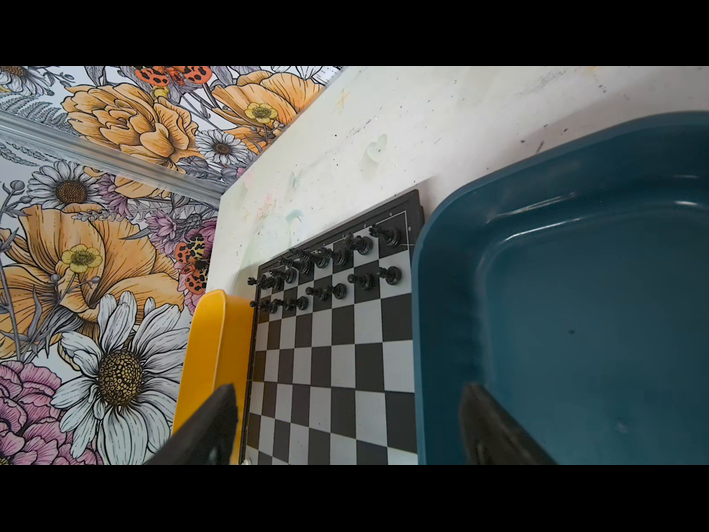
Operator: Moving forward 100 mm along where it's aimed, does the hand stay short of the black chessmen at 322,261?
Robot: yes
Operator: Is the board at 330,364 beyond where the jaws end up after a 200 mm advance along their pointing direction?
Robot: no
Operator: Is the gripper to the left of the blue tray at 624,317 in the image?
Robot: yes
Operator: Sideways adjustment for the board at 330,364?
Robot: Around 15 mm to the left.
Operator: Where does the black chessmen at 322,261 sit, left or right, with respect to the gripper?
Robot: Easy: left.
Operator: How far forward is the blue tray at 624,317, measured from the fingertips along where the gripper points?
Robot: 64 mm in the pointing direction.
